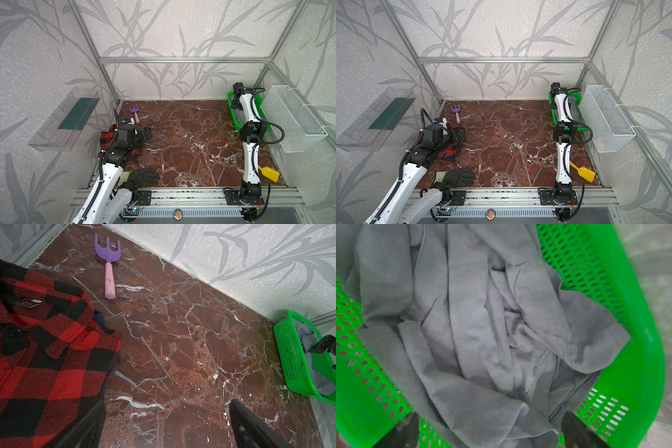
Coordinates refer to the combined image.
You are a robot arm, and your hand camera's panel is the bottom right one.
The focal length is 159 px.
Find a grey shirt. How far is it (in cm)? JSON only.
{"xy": [476, 332], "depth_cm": 18.7}
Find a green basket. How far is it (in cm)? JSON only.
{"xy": [646, 357], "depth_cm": 18.3}
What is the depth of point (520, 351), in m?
0.207
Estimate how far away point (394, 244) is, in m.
0.140
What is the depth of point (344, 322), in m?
0.119
